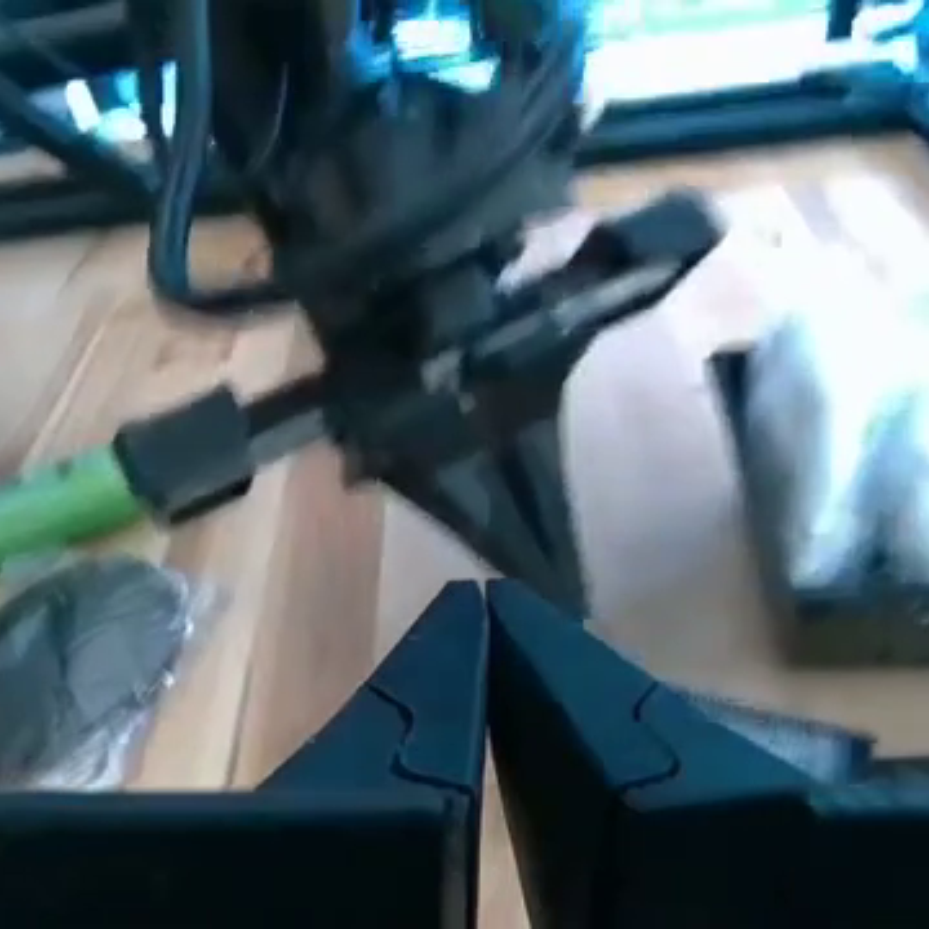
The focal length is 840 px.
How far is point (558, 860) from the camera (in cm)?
7.2
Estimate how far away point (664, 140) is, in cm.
54.6
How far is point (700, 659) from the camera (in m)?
0.267
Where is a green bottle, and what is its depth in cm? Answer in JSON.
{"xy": [68, 504], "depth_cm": 33.4}
